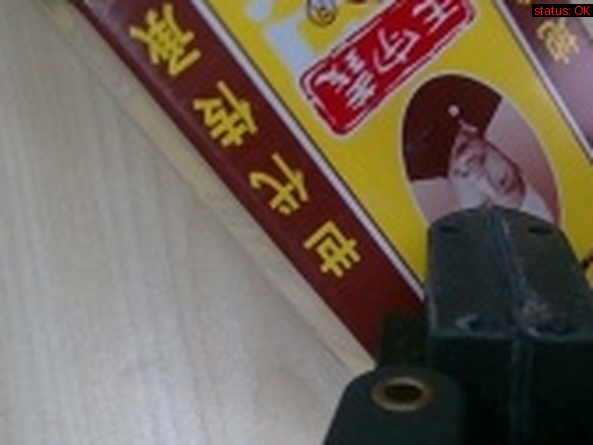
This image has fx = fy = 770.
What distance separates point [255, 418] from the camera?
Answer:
The estimated depth of point [255, 418] from the camera is 0.147 meters.
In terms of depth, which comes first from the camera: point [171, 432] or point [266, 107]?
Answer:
The nearer to the camera, of point [171, 432] and point [266, 107], is point [266, 107].
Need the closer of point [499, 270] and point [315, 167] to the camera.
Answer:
Looking at point [499, 270] and point [315, 167], the camera sits closer to point [499, 270].
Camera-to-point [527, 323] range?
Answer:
From the viewpoint of this photo, point [527, 323] is 0.075 meters away.
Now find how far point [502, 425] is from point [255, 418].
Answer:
A string stretched from point [255, 418] to point [502, 425] would measure 0.078 meters.
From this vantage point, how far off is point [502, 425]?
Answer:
In camera coordinates, point [502, 425] has a depth of 0.076 meters.
